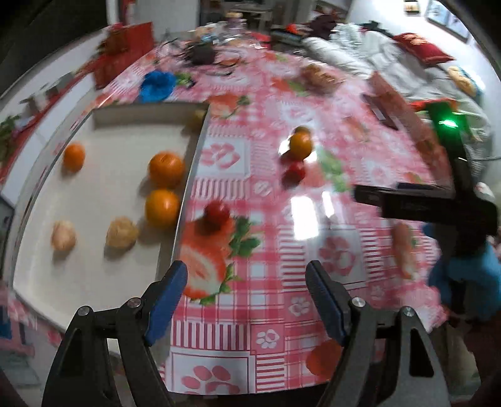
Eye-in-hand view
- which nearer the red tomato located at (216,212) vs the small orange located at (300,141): red tomato
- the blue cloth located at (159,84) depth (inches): 11
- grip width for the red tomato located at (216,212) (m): 0.02
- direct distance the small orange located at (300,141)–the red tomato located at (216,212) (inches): 5
